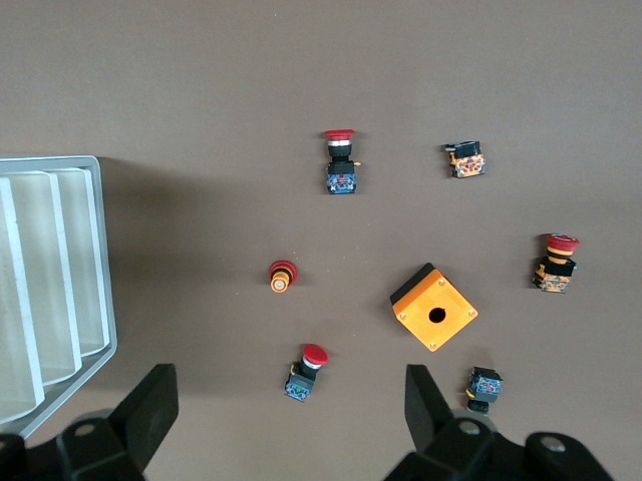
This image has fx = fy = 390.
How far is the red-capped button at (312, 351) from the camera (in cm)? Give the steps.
Physical size ≈ 3.5 cm
Opposite edges: (306, 345), (324, 363)
Apparent size = sqrt((324 - 306)^2 + (363 - 345)^2) = 25 px
Distance = focal length * physical size / apparent size = 390 * 3.5 / 25 = 54.6 cm
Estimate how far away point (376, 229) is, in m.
0.524
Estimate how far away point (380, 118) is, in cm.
48.8
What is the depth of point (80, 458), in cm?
9.4
